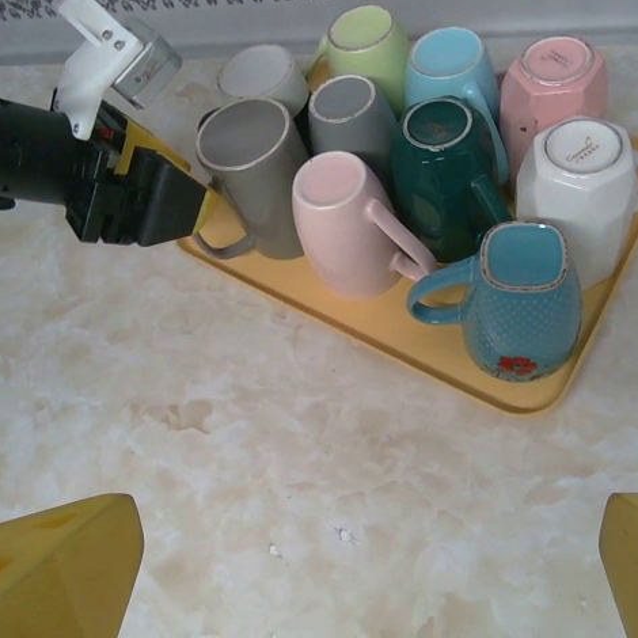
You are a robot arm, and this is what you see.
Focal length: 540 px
### Without any mirroring error, which side of the gripper does the grey mug at pixel (251,149) show up on in the camera image, left or right?
left

### A lid slides in horizontally and hides the light blue mug at pixel (447,61) only after hiding the grey mug at pixel (251,149). From which side of the image does it enter: left or right?
left

### Taking image rows numbered from the bottom, is the row of the pale yellow-green mug at pixel (365,44) minus the row of the grey mug at pixel (251,149) negative or positive?
positive

